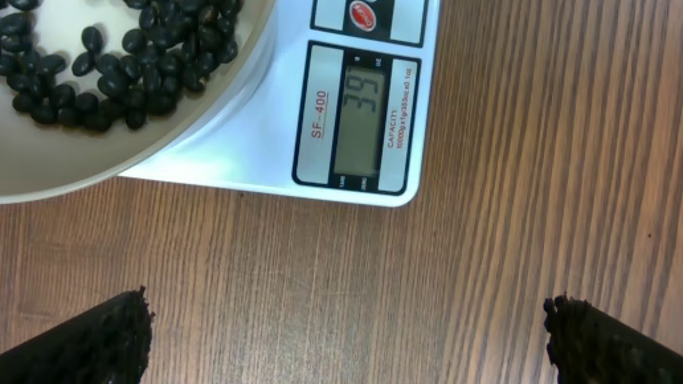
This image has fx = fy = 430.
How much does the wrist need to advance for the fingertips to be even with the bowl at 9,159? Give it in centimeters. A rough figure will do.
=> Roughly 7 centimeters.
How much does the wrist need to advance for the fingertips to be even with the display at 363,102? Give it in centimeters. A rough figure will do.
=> Roughly 13 centimeters.
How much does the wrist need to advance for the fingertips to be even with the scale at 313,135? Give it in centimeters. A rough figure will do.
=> Roughly 12 centimeters.
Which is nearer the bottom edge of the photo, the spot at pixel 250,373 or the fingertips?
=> The spot at pixel 250,373 is closer to the bottom edge than the fingertips.
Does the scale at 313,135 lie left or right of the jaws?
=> That's left.
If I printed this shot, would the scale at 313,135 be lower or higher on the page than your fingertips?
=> The scale at 313,135 is higher in the shot.
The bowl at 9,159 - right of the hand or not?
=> no
